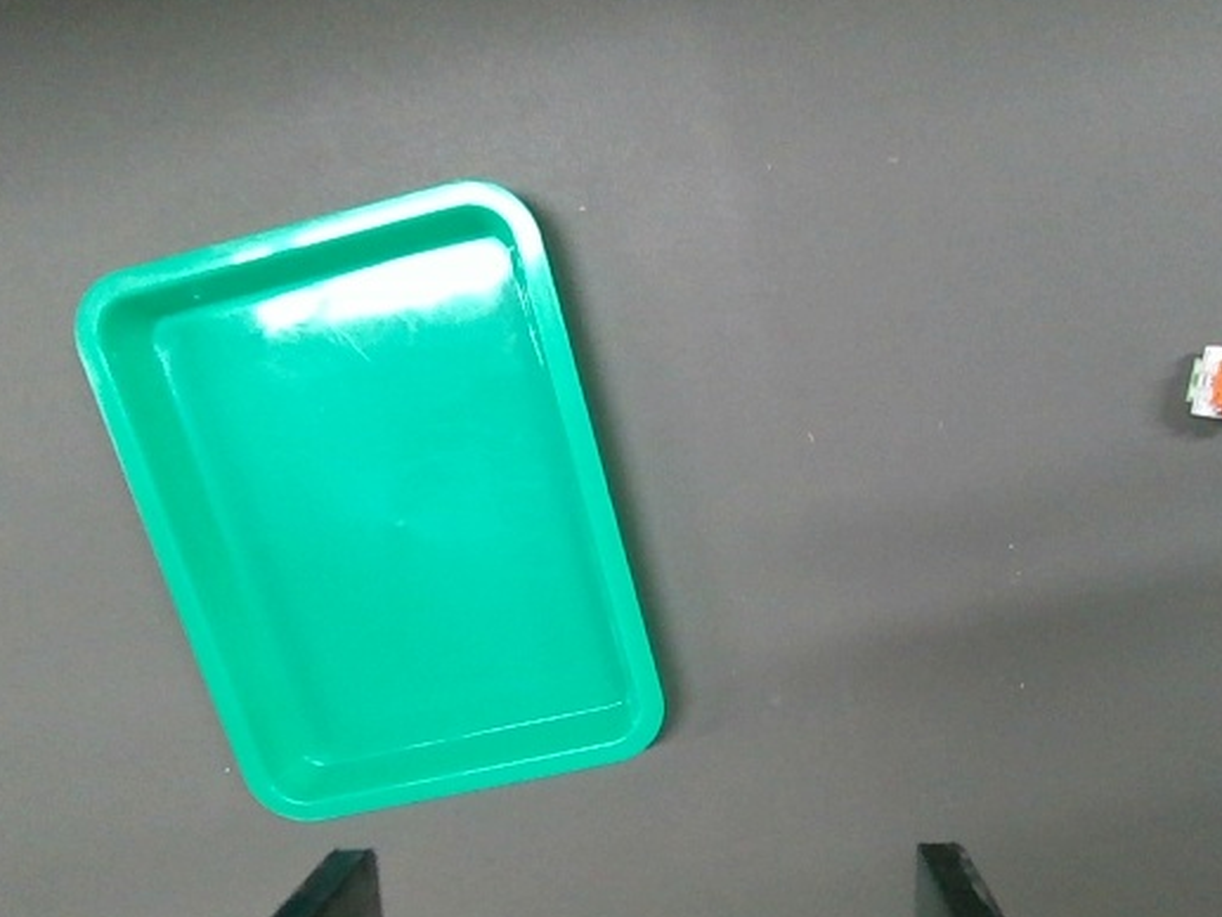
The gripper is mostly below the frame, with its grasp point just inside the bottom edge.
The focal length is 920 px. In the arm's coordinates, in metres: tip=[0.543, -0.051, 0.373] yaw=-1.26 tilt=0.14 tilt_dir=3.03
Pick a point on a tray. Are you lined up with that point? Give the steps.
Tray: pixel (341, 402)
Going straight down, the gripper lands at: (728, 529)
Error right in the picture ≈ -0.222 m
Error up in the picture ≈ 0.078 m
Picture right, in the arm's axes = (cos(yaw), sin(yaw)) = (cos(-1.26), sin(-1.26)) = (0.306, -0.952)
Picture up, in the arm's axes = (-sin(yaw), cos(yaw)) = (0.952, 0.306)
Move = error right × picture right + error up × picture up = -0.222 × (0.306, -0.952) + 0.078 × (0.952, 0.306) = (0.006, 0.235) m
Target = tip + move = (0.543, -0.051) + (0.006, 0.235) = (0.549, 0.184) m
Length of the move = √(0.006² + 0.235²) = 0.235 m
Lined up (within 0.02 m)? 0.235 ≥ 0.02, so no
